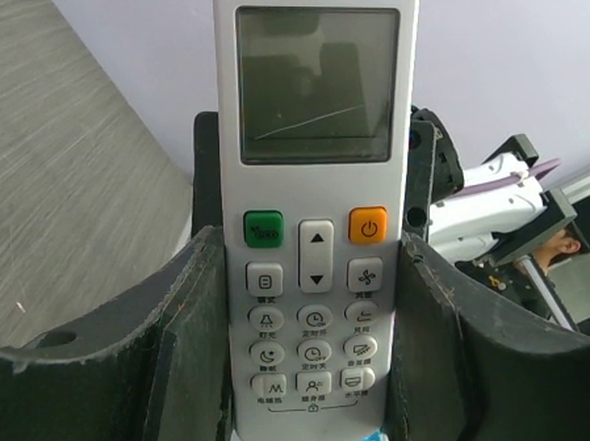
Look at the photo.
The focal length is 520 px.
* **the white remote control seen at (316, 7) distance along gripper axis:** 1.2 cm
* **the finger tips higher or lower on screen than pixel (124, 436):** higher
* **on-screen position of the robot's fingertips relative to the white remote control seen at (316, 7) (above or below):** below
